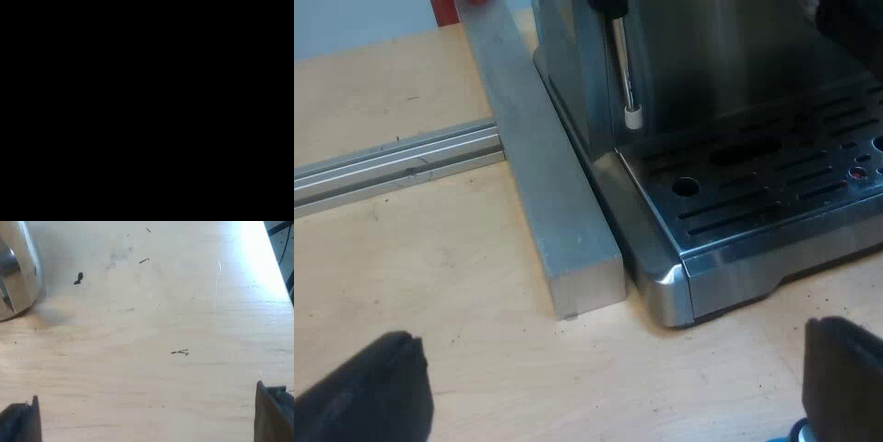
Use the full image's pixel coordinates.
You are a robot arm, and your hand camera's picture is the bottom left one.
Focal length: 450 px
1. Point (102, 421) closer than 70 centimetres to the lens? Reply YES or NO.
YES
2. Looking at this photo, what's the depth of point (174, 289), in centimeters? Reply in plain English.
Point (174, 289) is at a depth of 35.8 centimetres.
3. Okay, point (141, 390) versus point (186, 294): which one's closer to the camera? Reply in plain English.
The nearer to the camera, of point (141, 390) and point (186, 294), is point (141, 390).
4. Compare the depth of point (190, 258) and point (287, 265). Which is farther? Reply in plain English.
Out of point (190, 258) and point (287, 265), the one further from the camera is point (287, 265).
5. What depth would a depth sensor at the camera report for point (119, 293), in centimeters? Reply in plain English.
The picture puts point (119, 293) at a depth of 35.6 centimetres.
6. Not the pixel distance, the real one: how far is point (186, 294) from point (119, 293), in centimeters? Reply in plain English.
The distance separating point (186, 294) and point (119, 293) is roughly 5.3 centimetres.
